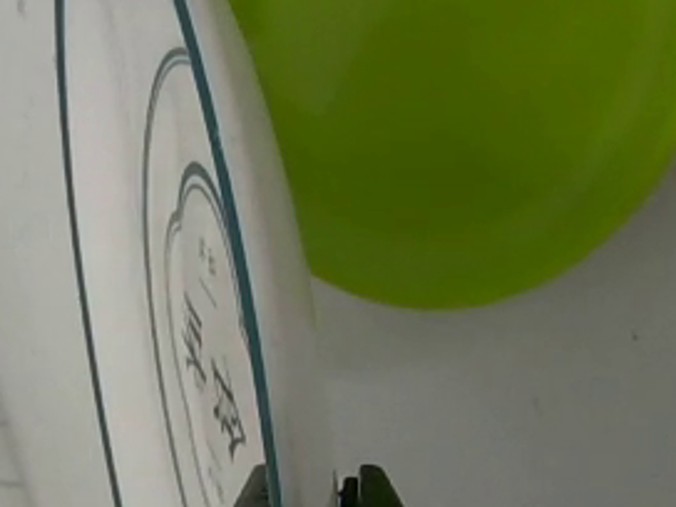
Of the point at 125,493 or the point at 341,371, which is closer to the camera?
the point at 125,493

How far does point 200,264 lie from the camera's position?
18.5cm

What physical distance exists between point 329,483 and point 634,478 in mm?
141

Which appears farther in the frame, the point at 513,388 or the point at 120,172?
the point at 513,388

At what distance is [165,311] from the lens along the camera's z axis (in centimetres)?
20.8

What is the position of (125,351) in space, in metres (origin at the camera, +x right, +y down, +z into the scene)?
(-0.051, 0.024, 0.232)

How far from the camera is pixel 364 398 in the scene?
28.0 centimetres

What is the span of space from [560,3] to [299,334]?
125 mm

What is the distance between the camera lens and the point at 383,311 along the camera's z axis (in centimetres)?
26.7

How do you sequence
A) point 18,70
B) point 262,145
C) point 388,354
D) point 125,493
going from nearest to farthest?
1. point 262,145
2. point 125,493
3. point 388,354
4. point 18,70

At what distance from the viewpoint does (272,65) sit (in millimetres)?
262

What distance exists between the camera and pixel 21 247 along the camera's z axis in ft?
1.277

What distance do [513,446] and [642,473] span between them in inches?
1.38

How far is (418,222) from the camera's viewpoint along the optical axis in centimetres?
23.9

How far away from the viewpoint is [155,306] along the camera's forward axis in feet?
0.701

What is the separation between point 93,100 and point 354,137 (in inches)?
2.61

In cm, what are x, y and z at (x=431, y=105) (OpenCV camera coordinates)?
(2.2, -3.4, 23.2)

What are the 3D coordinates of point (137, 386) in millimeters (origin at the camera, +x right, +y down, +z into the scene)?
(-48, 32, 230)

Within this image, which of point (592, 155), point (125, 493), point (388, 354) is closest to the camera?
point (592, 155)

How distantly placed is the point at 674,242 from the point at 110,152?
12.3cm

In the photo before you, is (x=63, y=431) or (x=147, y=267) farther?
(x=63, y=431)

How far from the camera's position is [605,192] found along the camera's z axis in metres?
0.200

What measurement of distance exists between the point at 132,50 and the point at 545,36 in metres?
0.085
